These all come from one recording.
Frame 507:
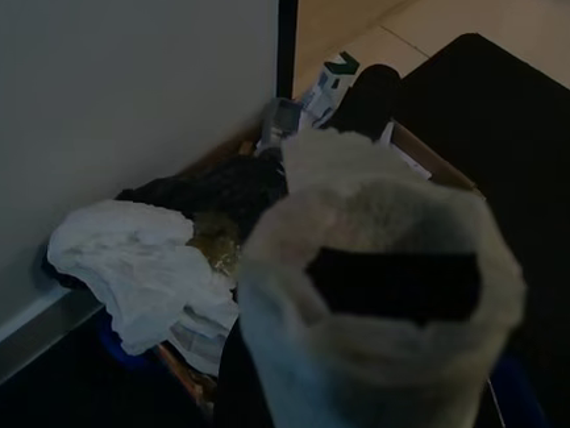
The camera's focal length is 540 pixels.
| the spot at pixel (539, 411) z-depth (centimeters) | 60.5 |
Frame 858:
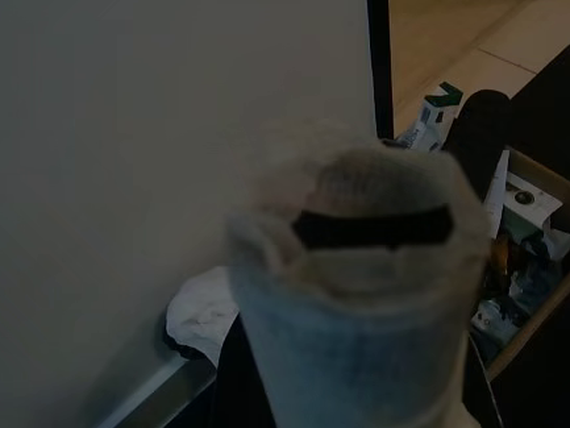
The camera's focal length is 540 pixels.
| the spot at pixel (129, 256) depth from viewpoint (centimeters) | 52.1 |
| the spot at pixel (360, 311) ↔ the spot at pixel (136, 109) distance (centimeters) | 36.1 |
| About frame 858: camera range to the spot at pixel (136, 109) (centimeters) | 42.8 |
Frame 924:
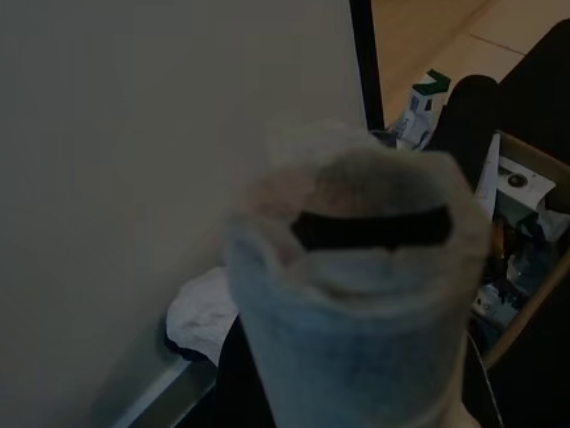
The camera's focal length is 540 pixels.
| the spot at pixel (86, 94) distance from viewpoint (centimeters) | 39.4 |
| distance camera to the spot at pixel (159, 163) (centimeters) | 48.6 |
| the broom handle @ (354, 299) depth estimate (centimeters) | 8.4 |
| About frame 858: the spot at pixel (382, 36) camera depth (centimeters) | 60.5 |
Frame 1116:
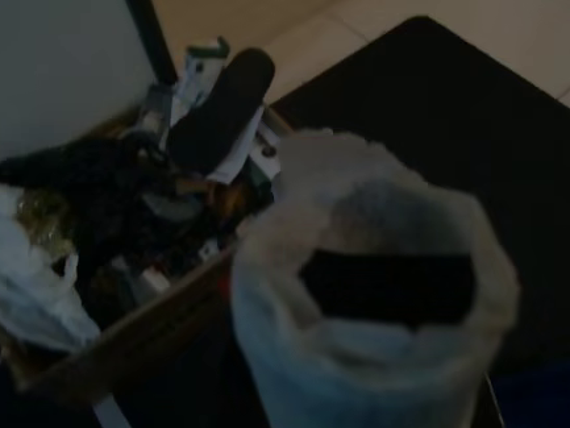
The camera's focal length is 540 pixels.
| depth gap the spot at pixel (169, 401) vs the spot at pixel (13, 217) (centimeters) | 11.1 |
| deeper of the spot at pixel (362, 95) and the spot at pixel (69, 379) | spot at pixel (362, 95) |
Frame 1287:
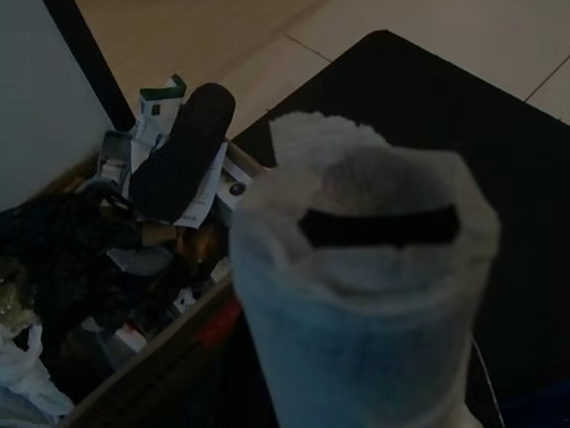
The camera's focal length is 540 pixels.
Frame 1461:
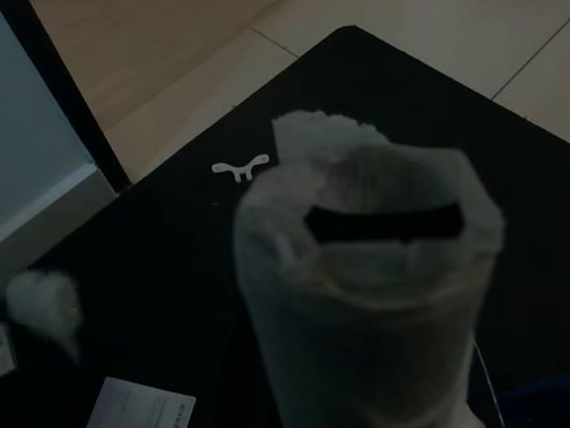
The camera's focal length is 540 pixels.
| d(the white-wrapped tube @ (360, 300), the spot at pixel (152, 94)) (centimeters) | 100.7 |
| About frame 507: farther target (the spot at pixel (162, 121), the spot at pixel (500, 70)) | spot at pixel (500, 70) |
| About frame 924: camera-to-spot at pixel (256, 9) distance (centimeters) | 46.9 |
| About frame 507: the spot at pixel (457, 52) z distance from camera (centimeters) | 111.2 |
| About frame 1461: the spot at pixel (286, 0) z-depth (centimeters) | 115.8 |
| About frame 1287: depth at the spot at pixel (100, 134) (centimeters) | 74.6 |
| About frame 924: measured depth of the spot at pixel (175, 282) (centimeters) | 59.5 |
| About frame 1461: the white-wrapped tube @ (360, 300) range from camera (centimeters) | 9.2 |
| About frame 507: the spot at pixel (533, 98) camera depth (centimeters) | 103.5 |
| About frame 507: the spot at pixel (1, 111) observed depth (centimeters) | 44.5 |
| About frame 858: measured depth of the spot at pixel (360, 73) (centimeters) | 61.8 |
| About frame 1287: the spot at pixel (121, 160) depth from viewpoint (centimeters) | 74.1 |
